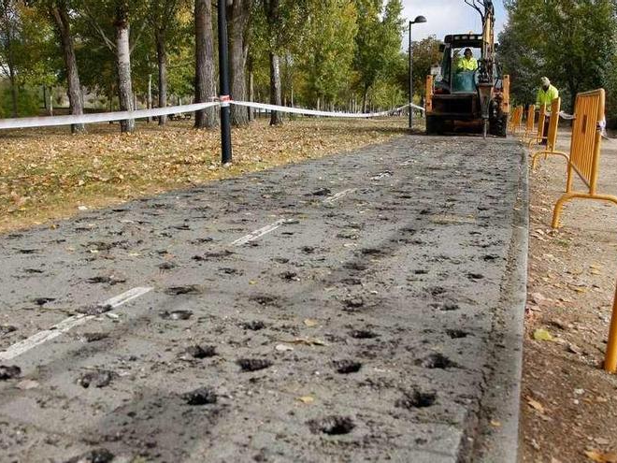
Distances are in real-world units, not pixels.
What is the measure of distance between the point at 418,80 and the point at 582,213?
58221 mm

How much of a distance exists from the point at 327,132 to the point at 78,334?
19509 millimetres

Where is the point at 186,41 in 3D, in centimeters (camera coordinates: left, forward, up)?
(632, 3251, 982)

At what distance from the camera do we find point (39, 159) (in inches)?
452

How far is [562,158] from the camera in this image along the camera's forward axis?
15.1 m

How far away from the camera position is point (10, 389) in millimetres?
2554

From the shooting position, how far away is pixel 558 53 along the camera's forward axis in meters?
38.4

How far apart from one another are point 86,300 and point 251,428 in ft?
5.78

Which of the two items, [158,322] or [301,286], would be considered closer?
[158,322]

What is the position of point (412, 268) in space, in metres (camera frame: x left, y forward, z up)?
(-0.73, 4.48, -0.26)

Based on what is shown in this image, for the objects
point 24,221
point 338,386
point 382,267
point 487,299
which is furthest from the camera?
point 24,221

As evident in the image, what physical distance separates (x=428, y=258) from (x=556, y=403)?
2074 mm

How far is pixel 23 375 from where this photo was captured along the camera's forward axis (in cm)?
268

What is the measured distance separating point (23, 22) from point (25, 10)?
2.09 feet

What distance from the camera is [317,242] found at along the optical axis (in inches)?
205

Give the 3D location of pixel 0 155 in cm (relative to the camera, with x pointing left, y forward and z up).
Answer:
(600, 1212, 148)

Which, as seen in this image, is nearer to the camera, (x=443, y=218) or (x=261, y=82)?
(x=443, y=218)

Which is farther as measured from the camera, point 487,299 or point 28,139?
point 28,139

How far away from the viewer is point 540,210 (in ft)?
25.5

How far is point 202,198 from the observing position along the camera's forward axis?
7.39 meters

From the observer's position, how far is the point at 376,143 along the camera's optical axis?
1742 cm

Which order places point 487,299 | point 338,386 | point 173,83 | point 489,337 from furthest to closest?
point 173,83 > point 487,299 > point 489,337 > point 338,386

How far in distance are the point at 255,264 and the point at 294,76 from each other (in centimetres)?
4728
